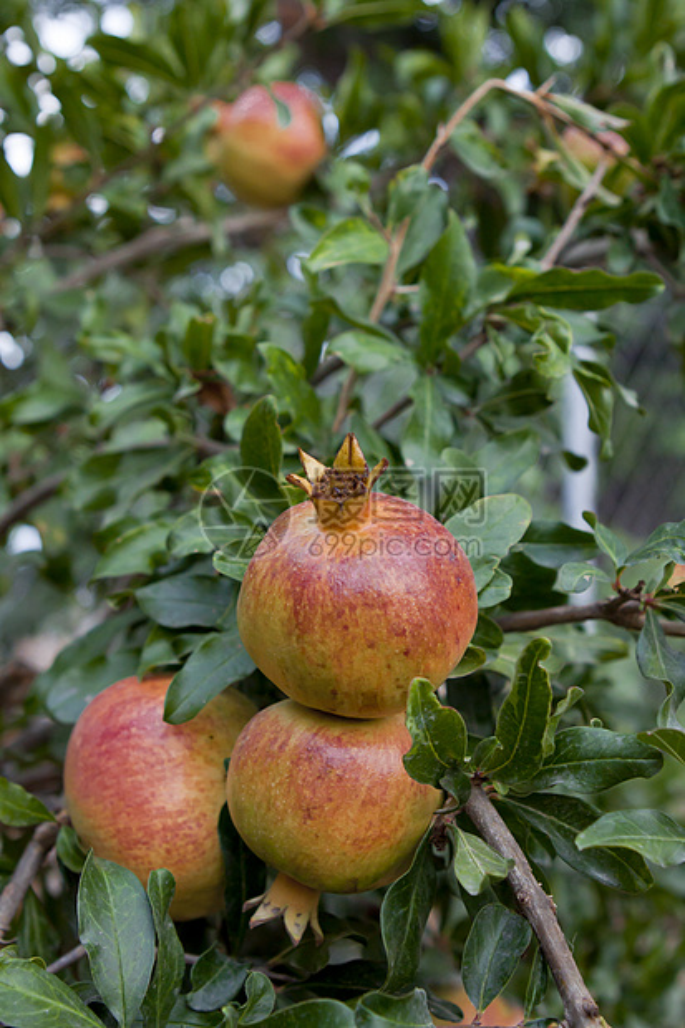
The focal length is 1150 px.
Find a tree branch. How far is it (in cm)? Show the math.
Position in the image: (538, 914)
Opposite edges: (473, 785), (592, 1027)
Size in pixels = √((592 - 473)² + (1027 - 785)²) = 270 px
Real size ≈ 9.0 cm
Distance from the camera = focal length · real size / size in pixels = 1150 · 9.0 / 270 = 38.3 cm
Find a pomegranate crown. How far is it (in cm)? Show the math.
Position in the image: (339, 475)
Opposite edges: (292, 484), (387, 465)
Size in pixels = √((387 - 292)² + (484 - 465)²) = 97 px
Real size ≈ 3.3 cm
Distance from the camera = focal length · real size / size in pixels = 1150 · 3.3 / 97 = 39.1 cm
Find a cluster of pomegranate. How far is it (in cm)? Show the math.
Position in the image: (342, 683)
Opposite edges: (297, 937), (352, 435)
Size in pixels = √((352 - 297)² + (937 - 435)²) = 505 px
Real size ≈ 17.1 cm
Distance from the camera = focal length · real size / size in pixels = 1150 · 17.1 / 505 = 38.9 cm
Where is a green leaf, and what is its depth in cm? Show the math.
Position in the image: (407, 917)
Opposite edges: (392, 992), (428, 829)
Size in pixels = √((428 - 392)² + (992 - 829)²) = 167 px
Real size ≈ 5.8 cm
Distance from the camera = focal length · real size / size in pixels = 1150 · 5.8 / 167 = 39.9 cm
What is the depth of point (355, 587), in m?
0.375
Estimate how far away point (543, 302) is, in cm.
54.1
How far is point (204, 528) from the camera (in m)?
0.498
